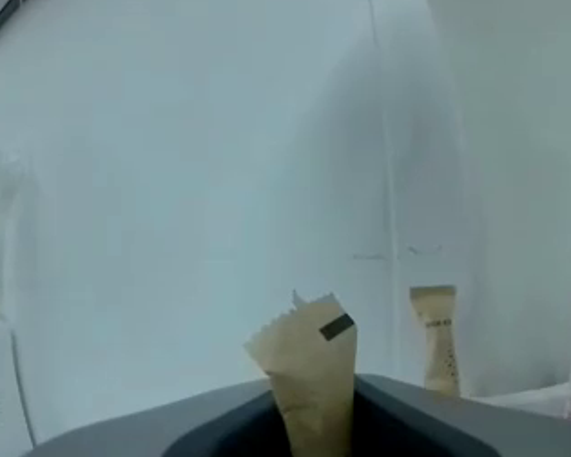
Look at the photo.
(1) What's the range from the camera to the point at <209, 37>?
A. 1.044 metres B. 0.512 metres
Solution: B.
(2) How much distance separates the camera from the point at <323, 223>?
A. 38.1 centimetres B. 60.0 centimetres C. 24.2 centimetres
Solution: A.
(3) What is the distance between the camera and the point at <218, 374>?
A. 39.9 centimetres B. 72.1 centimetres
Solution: A.
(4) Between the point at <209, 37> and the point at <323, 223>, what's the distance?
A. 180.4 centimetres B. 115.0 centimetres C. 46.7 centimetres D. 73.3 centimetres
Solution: C.
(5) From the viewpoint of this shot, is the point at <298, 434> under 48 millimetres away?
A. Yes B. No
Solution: B.
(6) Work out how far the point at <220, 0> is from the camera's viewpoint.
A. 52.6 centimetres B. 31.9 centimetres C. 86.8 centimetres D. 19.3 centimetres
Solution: A.
